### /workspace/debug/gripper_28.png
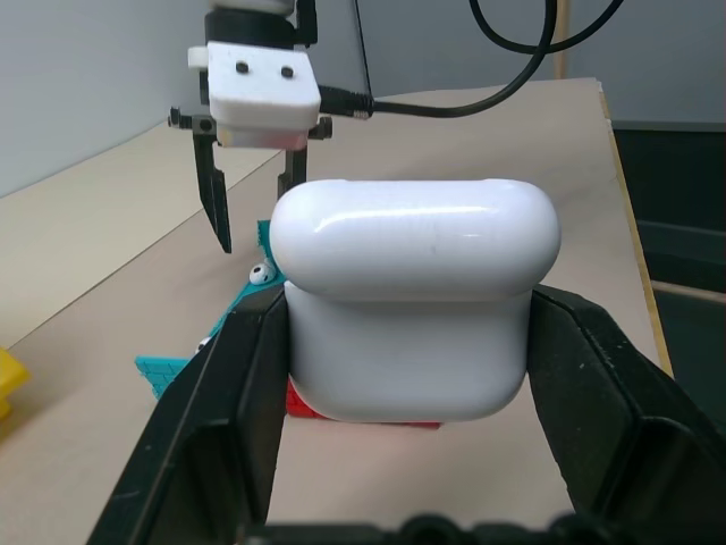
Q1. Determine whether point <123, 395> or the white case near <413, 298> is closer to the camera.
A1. The white case near <413, 298> is the nearer one.

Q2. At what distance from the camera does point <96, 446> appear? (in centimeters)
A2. 20.7cm.

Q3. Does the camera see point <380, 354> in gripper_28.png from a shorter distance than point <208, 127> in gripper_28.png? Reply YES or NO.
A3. YES

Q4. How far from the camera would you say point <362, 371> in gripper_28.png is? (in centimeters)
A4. It's about 8.8cm away.

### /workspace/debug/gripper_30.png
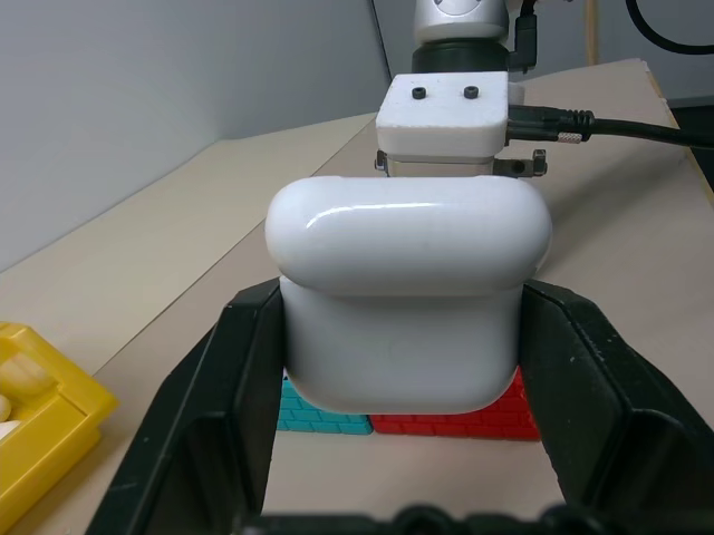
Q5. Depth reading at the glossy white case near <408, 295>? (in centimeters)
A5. It's roughly 8.6cm from the lens.

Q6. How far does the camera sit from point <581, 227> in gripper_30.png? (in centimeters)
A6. 28.1cm, roughly.

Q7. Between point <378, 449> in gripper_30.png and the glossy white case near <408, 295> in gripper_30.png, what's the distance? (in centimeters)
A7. It comes to 12.6cm.

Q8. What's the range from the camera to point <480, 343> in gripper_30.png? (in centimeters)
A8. Maybe 8.7cm.

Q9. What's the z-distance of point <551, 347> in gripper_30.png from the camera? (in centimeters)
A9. Roughly 7.9cm.

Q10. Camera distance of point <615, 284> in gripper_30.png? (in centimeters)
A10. 22.9cm or so.

